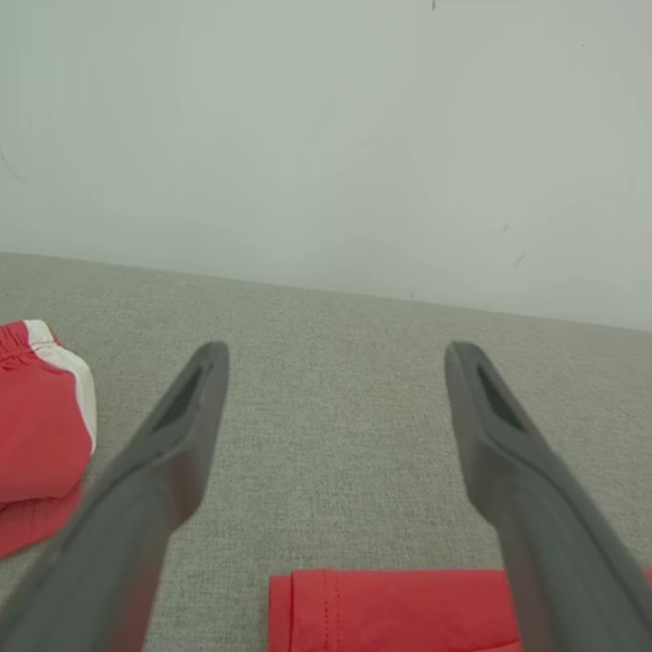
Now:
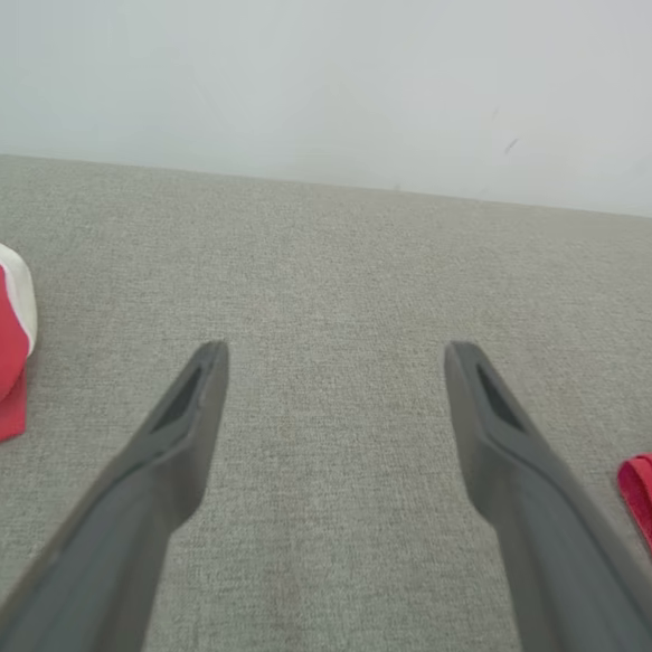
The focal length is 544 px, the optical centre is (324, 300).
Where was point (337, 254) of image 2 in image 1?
[358, 365]
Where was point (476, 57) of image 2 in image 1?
[487, 182]
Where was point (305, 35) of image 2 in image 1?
[333, 160]
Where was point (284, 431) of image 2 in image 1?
[309, 534]
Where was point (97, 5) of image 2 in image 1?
[152, 129]
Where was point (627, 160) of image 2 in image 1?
[630, 275]
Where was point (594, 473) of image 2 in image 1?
hidden
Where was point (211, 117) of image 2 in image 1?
[245, 227]
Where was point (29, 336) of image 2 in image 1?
[92, 437]
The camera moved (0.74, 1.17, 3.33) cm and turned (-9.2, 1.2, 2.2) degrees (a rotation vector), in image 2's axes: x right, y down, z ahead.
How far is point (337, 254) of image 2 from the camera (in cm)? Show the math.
Same point in image 1: (358, 365)
Lens distortion: small
Without the rotation = (358, 365) rotated by (9.2, -1.2, -2.2) degrees = (347, 276)
Disparity in y = 276 - 254 = 22 px
Pixels from centre = 276 - 300 = -24 px
Depth = (focal length * move down - pixels from centre * move ahead) / disparity = (544 * 1.17 - (-24) * 3.33) / 22 = (636.48 - (-79.92)) / 22 = 716.4 / 22 = 32.6 cm
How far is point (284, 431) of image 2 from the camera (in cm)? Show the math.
Same point in image 1: (309, 534)
Lens distortion: small
Without the rotation = (309, 534) rotated by (9.2, -1.2, -2.2) degrees = (306, 437)
Disparity in x = 306 - 284 = 22 px
Pixels from centre = 306 - 324 = -18 px
Depth = (focal length * move right - pixels from centre * move ahead) / disparity = (544 * 0.74 - (-18) * 3.33) / 22 = (402.56 - (-59.94)) / 22 = 462.5 / 22 = 21.0 cm
